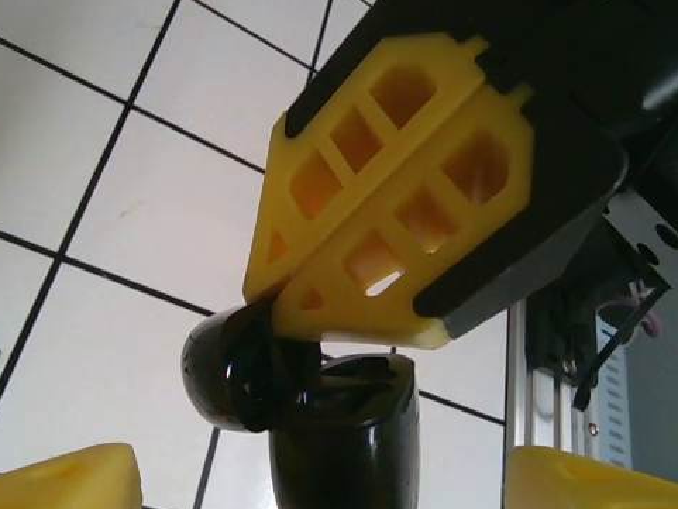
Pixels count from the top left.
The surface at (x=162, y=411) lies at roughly 265 mm from the camera.
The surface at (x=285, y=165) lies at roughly 109 mm from the camera.
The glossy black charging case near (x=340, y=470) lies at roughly 84 mm from the camera.
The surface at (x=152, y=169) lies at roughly 306 mm from the camera.
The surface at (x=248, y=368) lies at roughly 96 mm from the camera.
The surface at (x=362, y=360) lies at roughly 108 mm from the camera.
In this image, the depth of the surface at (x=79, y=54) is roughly 305 mm.
